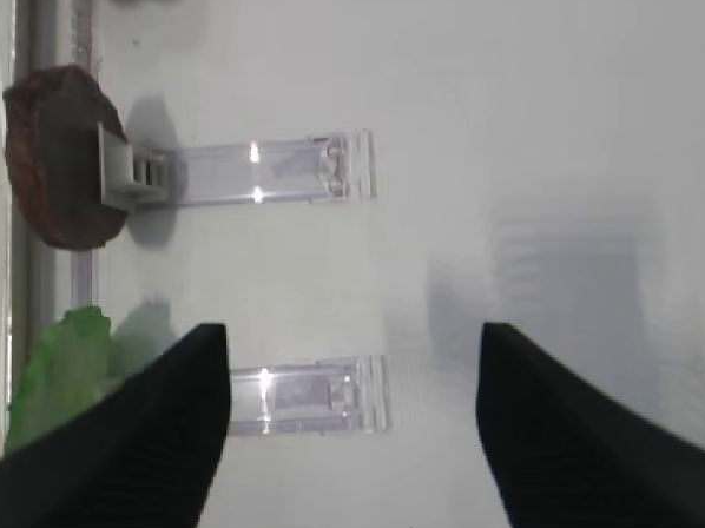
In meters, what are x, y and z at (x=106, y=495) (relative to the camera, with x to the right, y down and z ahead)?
(-0.028, 0.026, 0.067)

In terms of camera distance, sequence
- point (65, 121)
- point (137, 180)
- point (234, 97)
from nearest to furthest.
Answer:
point (65, 121) → point (137, 180) → point (234, 97)

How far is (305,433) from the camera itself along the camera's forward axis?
32.4cm

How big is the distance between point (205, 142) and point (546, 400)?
0.946 ft

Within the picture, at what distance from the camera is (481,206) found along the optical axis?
0.32 metres

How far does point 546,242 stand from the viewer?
315mm

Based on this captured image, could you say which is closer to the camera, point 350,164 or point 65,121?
point 65,121

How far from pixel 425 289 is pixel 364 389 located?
6.5 centimetres

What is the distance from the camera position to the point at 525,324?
31.4 centimetres

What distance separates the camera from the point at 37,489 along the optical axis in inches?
2.49

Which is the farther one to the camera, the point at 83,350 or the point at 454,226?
the point at 454,226

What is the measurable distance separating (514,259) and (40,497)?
0.28 meters

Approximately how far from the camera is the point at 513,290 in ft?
1.03

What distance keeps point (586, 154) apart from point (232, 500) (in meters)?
0.27

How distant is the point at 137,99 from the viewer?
34.1cm

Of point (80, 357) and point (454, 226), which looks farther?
point (454, 226)

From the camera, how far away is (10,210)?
332 millimetres

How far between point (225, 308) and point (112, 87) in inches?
5.85

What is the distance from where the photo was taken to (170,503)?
90 mm

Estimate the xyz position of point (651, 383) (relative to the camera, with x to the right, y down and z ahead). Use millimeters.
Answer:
(157, 63, 307)

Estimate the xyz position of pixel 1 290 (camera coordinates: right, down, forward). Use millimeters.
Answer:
(-207, 15, 345)

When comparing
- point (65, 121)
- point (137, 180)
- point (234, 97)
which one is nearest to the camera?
point (65, 121)

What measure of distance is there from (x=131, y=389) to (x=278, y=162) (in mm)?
252
